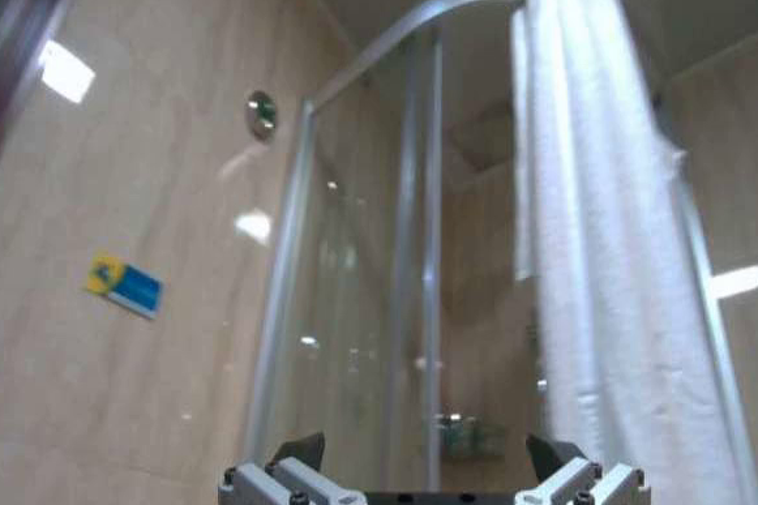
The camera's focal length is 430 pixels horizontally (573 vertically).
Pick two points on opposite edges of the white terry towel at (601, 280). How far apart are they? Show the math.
Real span ~ 22.5 cm
Opposite edges: (537, 294), (689, 262)
Span in the image = sqrt((689 - 537)**2 + (294 - 262)**2) = 155 px
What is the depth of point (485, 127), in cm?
145.7
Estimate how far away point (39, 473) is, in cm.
63.1
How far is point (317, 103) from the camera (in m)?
1.193
